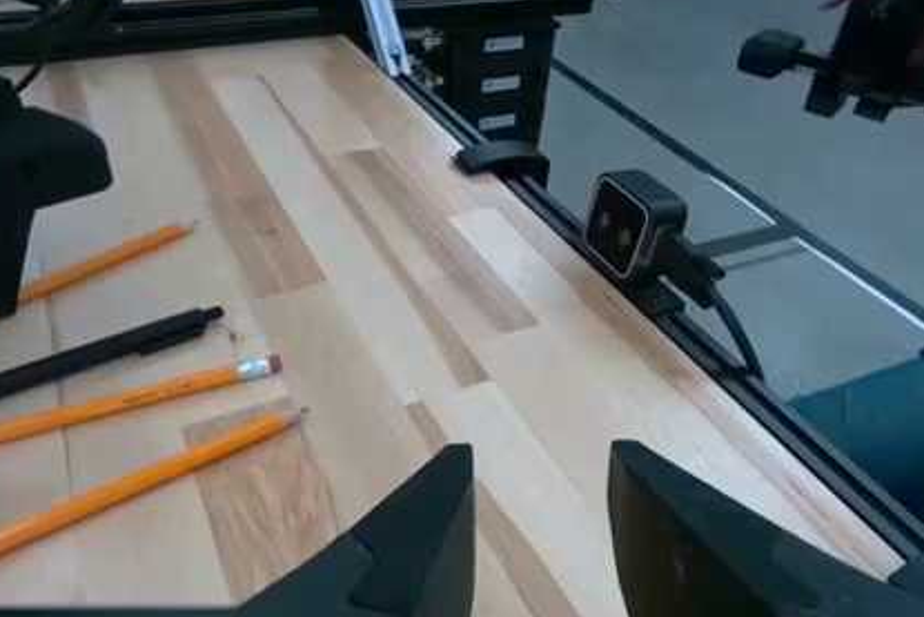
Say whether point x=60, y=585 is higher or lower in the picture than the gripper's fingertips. Point x=60, y=585 is lower in the picture.
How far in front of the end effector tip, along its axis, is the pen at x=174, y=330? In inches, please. Ignoring sideways offset, the pen at x=174, y=330 is ahead of the fingertips along the tool axis by 8.8 inches.
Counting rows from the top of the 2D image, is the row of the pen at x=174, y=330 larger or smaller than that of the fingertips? The row number is smaller for the pen at x=174, y=330.
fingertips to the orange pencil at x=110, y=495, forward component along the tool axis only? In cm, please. Ignoring sideways offset, the orange pencil at x=110, y=495 is ahead of the fingertips along the tool axis by 13.6 centimeters.
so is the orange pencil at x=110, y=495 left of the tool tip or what Yes
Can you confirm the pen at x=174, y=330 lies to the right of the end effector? No
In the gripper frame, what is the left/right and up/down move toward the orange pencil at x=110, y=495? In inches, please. To center the orange pencil at x=110, y=495 on the tool axis, the gripper moves 5.9 inches left and 3.4 inches down.
